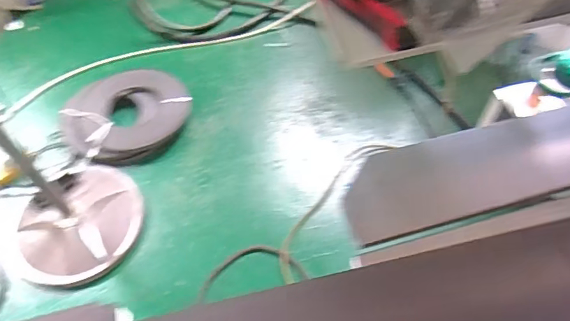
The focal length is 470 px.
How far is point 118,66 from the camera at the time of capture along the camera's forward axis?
76.15 inches

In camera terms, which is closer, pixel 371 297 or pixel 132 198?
pixel 371 297

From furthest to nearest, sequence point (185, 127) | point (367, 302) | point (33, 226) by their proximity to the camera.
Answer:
point (185, 127)
point (33, 226)
point (367, 302)

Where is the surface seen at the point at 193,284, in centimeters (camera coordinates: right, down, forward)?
(-29.0, 39.6, 150.9)

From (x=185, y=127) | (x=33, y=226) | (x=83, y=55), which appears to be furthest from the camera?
(x=83, y=55)

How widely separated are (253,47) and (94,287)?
3.708 feet

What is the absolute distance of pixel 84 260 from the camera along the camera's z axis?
1.485 m

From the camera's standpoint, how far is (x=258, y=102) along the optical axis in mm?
1889

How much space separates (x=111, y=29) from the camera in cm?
214.1

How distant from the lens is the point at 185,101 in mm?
1800

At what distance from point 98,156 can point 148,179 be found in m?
0.187

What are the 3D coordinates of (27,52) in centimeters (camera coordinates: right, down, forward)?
(-112.8, -47.4, 211.7)

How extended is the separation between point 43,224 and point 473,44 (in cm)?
149.1

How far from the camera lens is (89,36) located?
2140 mm

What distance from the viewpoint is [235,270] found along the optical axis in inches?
57.24

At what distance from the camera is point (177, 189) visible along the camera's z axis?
1667 millimetres

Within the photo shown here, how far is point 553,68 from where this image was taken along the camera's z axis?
3.017 feet

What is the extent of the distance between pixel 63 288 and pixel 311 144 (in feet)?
3.027

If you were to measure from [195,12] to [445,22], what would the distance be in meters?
1.803

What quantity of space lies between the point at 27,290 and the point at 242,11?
1.375 m

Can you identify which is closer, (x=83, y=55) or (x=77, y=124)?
(x=77, y=124)

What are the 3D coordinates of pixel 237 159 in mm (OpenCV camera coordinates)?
(-177, -4, 1768)
